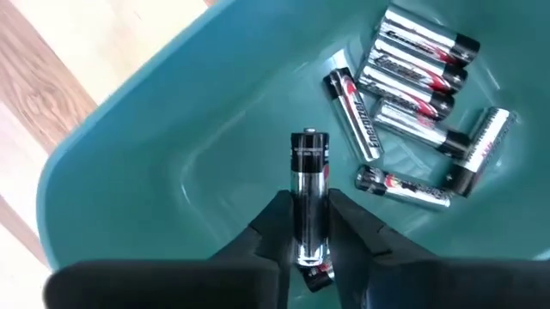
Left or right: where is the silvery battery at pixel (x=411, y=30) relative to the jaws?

Right, that's it.

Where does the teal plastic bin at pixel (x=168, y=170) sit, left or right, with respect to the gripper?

Easy: left.

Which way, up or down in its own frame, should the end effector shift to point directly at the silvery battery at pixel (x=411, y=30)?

Move the gripper up.

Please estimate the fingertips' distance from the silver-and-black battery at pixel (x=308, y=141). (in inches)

My estimate: 1.1 inches.

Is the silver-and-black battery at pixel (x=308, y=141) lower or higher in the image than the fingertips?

In the image, the silver-and-black battery at pixel (x=308, y=141) appears higher than the fingertips.

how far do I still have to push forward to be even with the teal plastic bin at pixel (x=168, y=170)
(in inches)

About 1.8 inches along the axis.

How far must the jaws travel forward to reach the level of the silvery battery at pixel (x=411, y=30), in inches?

About 2.2 inches.

